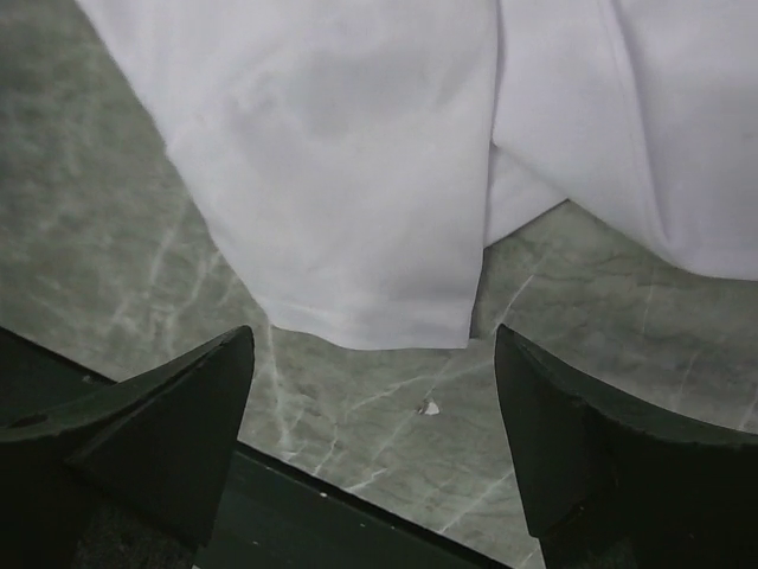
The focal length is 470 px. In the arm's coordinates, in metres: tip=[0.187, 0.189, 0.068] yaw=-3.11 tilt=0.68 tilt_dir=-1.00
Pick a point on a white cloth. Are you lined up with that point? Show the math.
White cloth: at (357, 142)
Spot straight below the gripper: (426, 290)
Gap right in the picture: about -0.025 m
Gap up in the picture: about 0.060 m
Picture right, in the arm's axes = (cos(yaw), sin(yaw)) = (cos(-3.11), sin(-3.11)) = (-1.000, -0.032)
Picture up, in the arm's axes = (-sin(yaw), cos(yaw)) = (0.032, -1.000)
Move = gap right * picture right + gap up * picture up = -0.025 * (-1.000, -0.032) + 0.060 * (0.032, -1.000) = (0.027, -0.059) m
New position = tip + move = (0.187, 0.189) + (0.027, -0.059) = (0.214, 0.130) m
Length of the move = sqrt(0.027^2 + (-0.059)^2) = 0.065 m
Lined up (within 0.02 m)? 0.065 >= 0.02, so no
